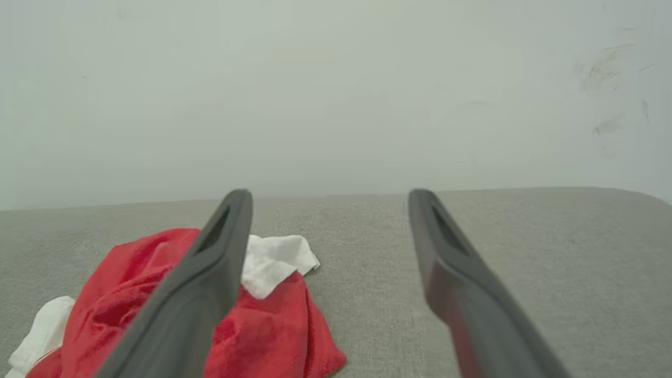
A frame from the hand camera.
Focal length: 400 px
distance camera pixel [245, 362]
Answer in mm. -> Roughly 210 millimeters from the viewpoint.
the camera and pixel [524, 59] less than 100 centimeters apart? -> Yes.
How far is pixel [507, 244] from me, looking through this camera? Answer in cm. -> It's 36.7 centimeters away.
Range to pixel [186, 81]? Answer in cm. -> Its depth is about 62.8 centimeters.
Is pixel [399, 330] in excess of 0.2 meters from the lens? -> Yes.
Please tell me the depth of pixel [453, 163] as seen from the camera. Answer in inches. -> About 25.6 inches from the camera.
